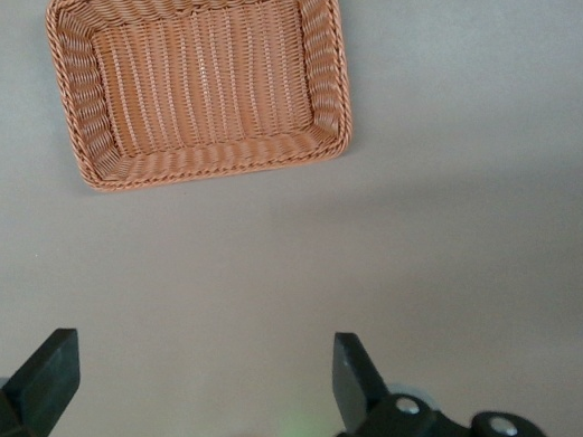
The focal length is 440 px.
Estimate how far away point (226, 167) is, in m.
0.548
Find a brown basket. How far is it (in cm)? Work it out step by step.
Position in the image: (197, 73)
Edges: (61, 96), (343, 49)
Apparent size = √((343 - 61)² + (96 - 49)²) = 286 px
Physical size ≈ 34.5 cm
Distance from the camera = focal length × physical size / apparent size = 440 × 34.5 / 286 = 53.1 cm
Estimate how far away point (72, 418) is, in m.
0.684
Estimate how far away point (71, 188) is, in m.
0.613
